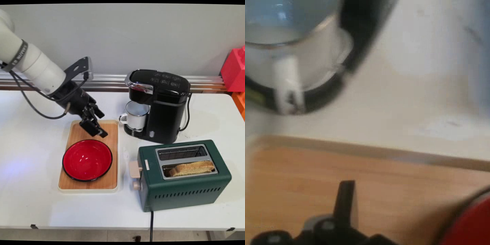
### Please compute the straight-line distance between the wooden tray seen at (308, 183) and the spot at (355, 132). I need it in mm. Number only.
54

### Find the distance between the wooden tray seen at (308, 183) and the camera. I need it in mm. Number only.
309

### What depth does the camera see the spot at (251, 30) at? I need it in mm. Number only.
298

### In the actual world, the spot at (376, 145) is how far from the spot at (273, 102)? I need it in mm. Number only.
84

### What's the distance to the spot at (355, 53) from the camera position? I need it in mm. Number only.
324

